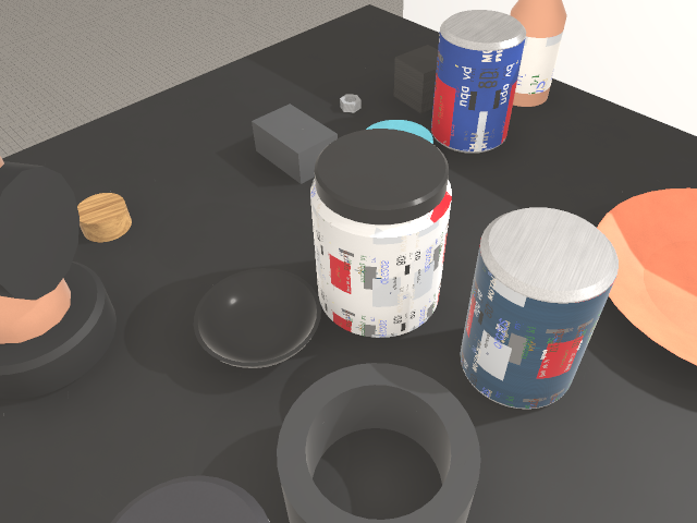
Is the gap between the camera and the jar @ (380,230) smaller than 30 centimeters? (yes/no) No.
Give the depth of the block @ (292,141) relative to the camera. The photo places the block @ (292,141) at a depth of 54.5 centimeters.
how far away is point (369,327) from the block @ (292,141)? A straight line from the block @ (292,141) to point (369,327) would be 21.0 centimeters long.
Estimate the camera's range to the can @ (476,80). The can @ (476,80) has a depth from the camera of 52.6 centimeters.
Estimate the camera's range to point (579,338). In camera coordinates, point (579,338) has a depth of 33.9 centimeters.
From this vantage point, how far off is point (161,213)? As far as I can tell, point (161,213) is 53.0 centimeters from the camera.
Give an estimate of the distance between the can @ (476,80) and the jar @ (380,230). distance from the can @ (476,80) to the jar @ (380,230) is roughly 23.7 centimeters
